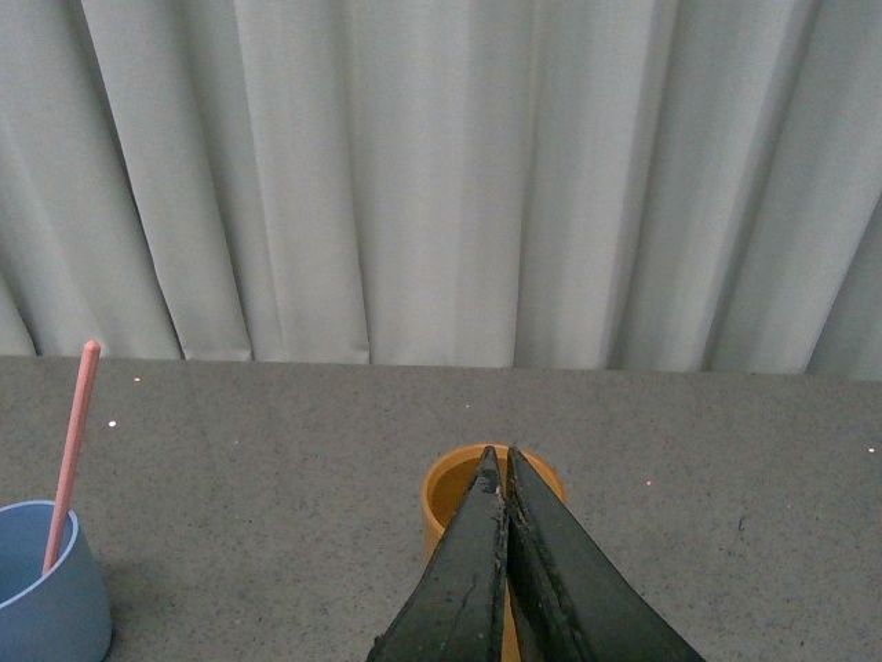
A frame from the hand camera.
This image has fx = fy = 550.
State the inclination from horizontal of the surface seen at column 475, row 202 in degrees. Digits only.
89
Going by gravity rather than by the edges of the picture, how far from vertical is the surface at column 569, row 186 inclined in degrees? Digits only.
0
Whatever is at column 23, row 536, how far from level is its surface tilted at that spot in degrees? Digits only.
83
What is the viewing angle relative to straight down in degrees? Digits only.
59
